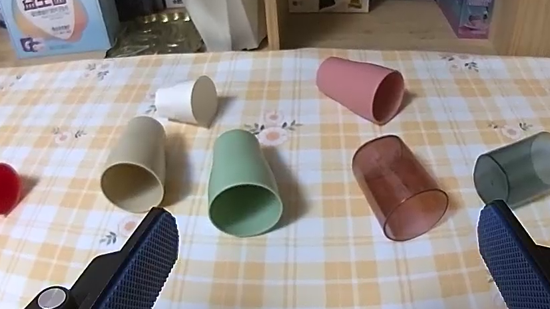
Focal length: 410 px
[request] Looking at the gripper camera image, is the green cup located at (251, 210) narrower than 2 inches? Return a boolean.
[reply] false
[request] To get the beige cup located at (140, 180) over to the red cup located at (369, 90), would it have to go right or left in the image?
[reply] right
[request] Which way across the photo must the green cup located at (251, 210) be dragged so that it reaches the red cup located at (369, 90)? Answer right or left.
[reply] right
